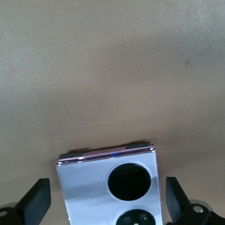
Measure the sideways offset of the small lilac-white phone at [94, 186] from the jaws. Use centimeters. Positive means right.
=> -1.0
